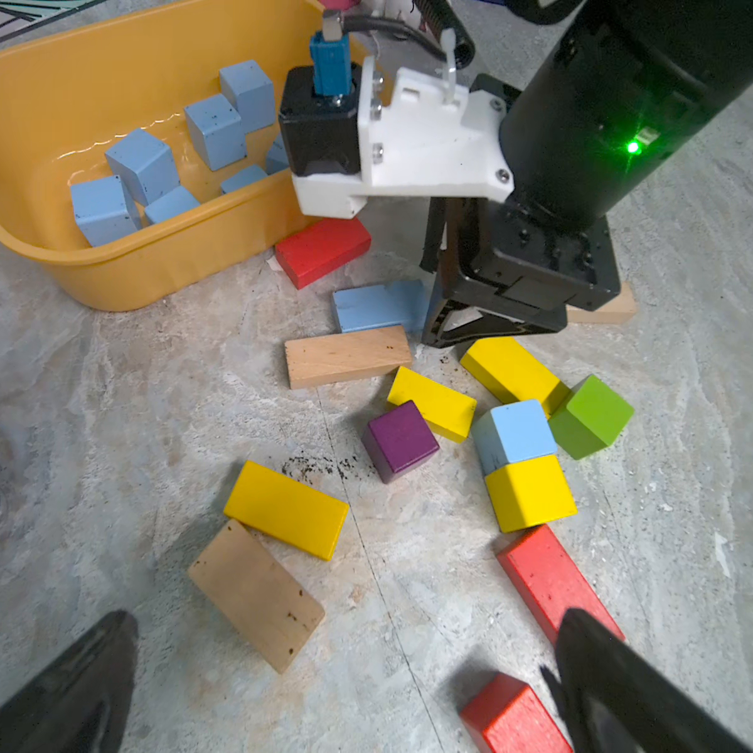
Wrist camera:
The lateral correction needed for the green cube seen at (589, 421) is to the right.
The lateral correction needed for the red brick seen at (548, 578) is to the right.
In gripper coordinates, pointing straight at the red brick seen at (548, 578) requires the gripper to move down.
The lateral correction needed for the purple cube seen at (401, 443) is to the right.
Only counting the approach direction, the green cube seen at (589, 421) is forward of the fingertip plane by 0.14m.
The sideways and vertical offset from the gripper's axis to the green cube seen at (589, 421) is 0.14m right and 0.04m down.
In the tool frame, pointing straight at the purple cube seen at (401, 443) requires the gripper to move down.
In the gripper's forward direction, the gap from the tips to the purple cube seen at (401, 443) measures 0.12m.
